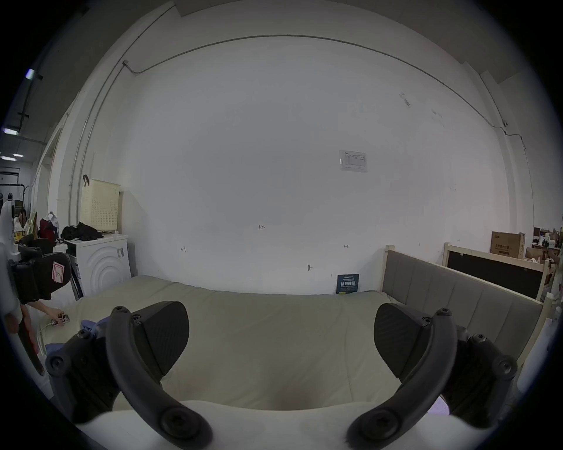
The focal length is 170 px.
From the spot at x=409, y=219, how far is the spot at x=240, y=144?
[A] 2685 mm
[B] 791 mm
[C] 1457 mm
[C]
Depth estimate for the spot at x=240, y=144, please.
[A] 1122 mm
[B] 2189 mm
[A]
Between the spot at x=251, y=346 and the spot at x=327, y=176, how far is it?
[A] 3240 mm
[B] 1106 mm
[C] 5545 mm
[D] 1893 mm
[B]
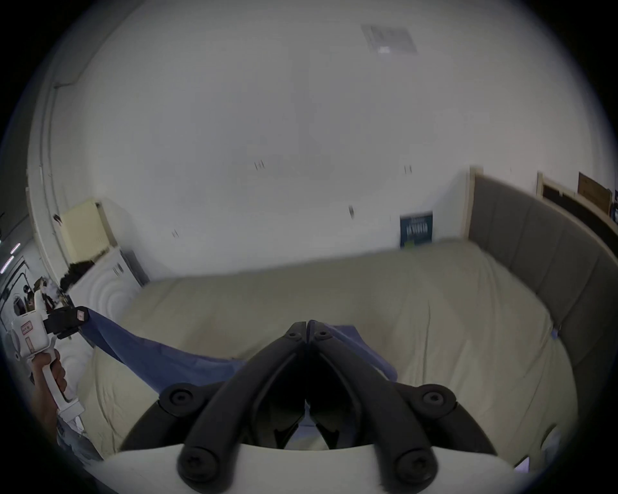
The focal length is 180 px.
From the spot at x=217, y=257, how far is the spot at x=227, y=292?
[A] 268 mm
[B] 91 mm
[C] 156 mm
[A]
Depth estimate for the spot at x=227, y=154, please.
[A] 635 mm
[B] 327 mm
[A]
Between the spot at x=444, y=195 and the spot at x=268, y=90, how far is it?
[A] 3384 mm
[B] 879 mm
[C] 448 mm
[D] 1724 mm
[B]
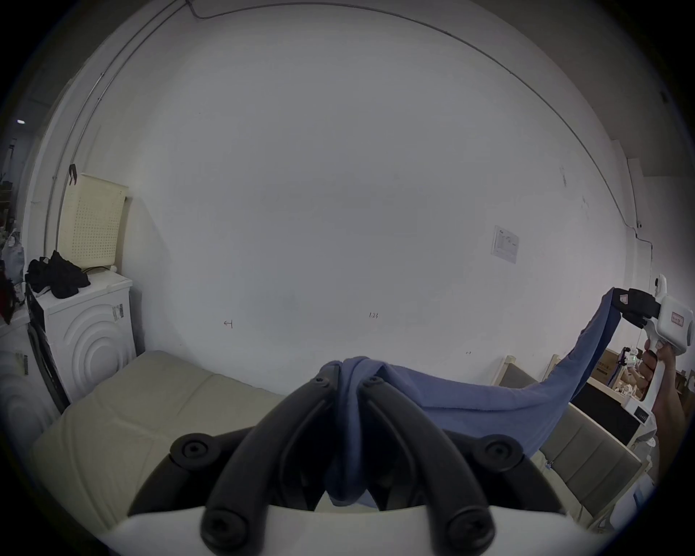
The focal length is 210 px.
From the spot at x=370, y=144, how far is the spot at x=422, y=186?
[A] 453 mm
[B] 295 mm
[B]
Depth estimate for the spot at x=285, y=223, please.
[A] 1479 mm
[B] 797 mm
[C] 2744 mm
[B]
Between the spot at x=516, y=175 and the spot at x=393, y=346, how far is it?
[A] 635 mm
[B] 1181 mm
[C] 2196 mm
[B]
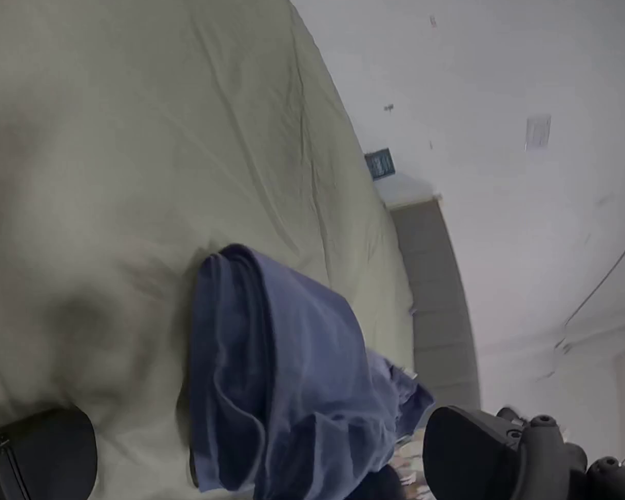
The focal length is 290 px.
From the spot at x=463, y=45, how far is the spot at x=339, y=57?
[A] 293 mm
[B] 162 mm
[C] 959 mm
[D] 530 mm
[D]
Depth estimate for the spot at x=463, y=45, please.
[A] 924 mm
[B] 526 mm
[A]
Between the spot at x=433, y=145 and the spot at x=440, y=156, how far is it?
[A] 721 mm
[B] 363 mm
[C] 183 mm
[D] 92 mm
[D]
